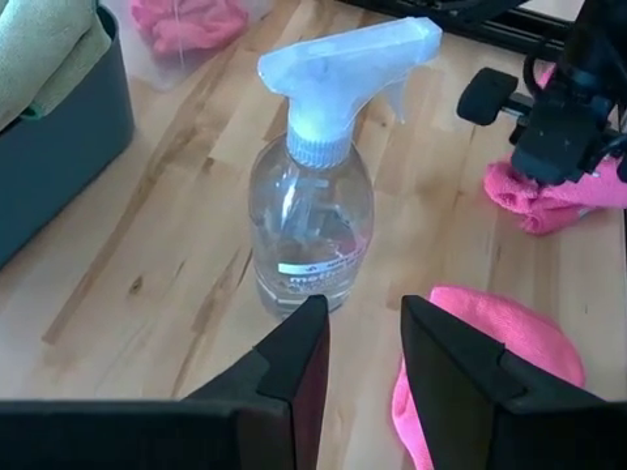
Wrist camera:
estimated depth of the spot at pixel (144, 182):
43.2 cm
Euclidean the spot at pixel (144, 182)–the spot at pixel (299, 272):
24.6 cm
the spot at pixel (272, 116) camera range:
48.8 cm
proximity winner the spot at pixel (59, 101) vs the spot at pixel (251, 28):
The spot at pixel (59, 101)
